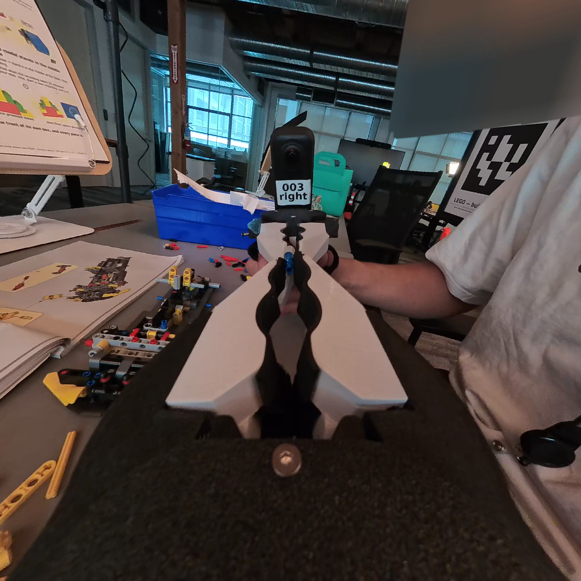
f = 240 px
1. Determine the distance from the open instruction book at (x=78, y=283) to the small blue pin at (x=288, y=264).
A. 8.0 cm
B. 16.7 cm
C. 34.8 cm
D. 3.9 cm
C
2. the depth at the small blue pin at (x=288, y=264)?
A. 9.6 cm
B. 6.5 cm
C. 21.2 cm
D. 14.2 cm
D
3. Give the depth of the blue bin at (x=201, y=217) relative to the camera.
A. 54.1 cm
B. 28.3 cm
A
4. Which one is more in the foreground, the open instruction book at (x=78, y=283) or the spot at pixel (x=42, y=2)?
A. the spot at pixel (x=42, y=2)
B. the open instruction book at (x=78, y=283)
B
